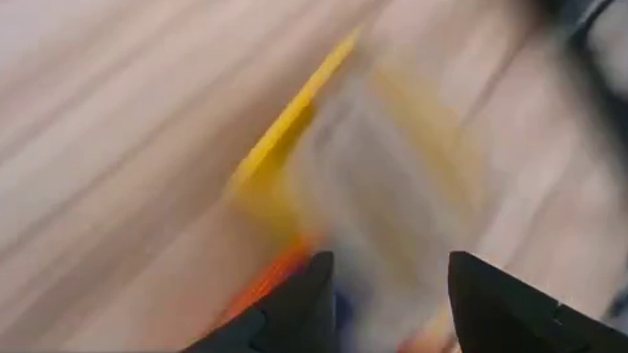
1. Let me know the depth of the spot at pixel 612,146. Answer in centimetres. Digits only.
51.9
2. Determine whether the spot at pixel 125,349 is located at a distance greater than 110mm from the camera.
Yes.
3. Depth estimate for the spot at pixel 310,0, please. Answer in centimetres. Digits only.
32.0
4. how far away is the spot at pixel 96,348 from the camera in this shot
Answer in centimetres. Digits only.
22.8
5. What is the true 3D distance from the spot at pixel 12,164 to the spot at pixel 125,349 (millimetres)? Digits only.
110
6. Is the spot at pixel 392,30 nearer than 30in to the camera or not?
Yes.
